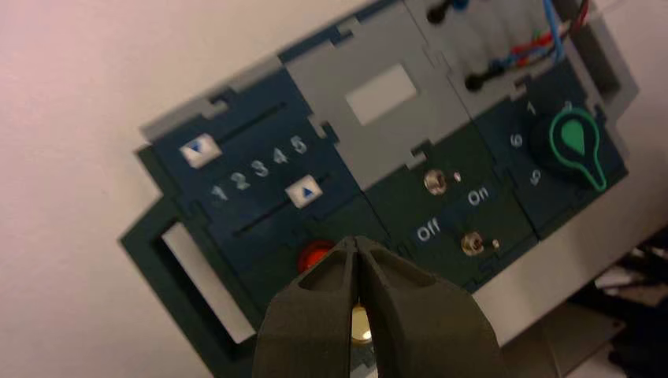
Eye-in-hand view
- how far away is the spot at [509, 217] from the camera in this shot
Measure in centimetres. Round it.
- 25 cm
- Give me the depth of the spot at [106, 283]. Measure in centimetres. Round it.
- 28 cm
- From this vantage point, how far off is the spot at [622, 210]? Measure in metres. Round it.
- 0.37 m
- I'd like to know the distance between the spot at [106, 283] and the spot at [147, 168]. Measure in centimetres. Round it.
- 14 cm
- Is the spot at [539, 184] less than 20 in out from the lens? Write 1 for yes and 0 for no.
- 1
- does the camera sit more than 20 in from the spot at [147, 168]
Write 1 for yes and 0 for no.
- 0
